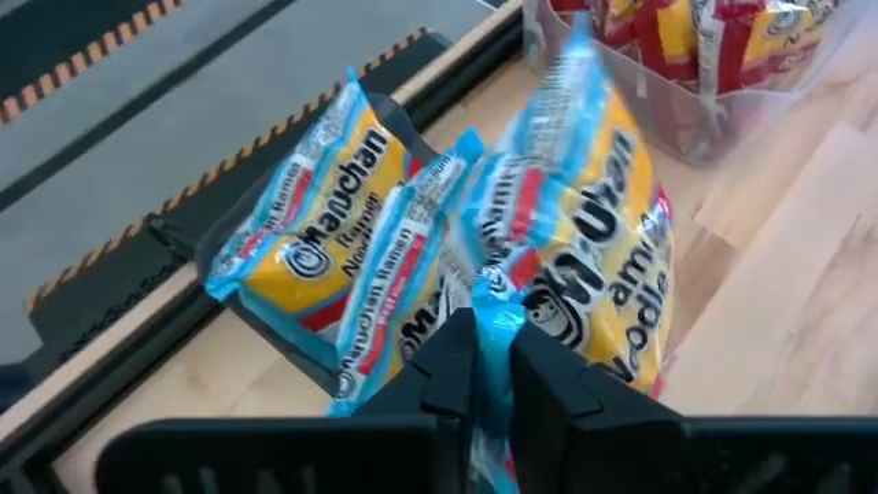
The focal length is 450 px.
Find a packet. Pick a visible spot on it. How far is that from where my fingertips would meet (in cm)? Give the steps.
Where the fingertips would meet: at (484, 328), depth ~ 11.0 cm
Packet: at (288, 261), depth ~ 20.2 cm
Forward = object depth - fingertip depth = 20.2 - 11.0 = 9.2 cm
Right of the fingertips ~ -8.0 cm
Down from the fingertips ~ -1.4 cm
Straight-line distance = sqrt(forward**2 + right**2 + down**2) = sqrt(9.2**2 + (-8.0)**2 + (-1.4)**2) = 12.3 cm
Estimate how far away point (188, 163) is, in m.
1.361
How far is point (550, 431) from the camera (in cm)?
6.4
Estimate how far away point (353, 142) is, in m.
0.221
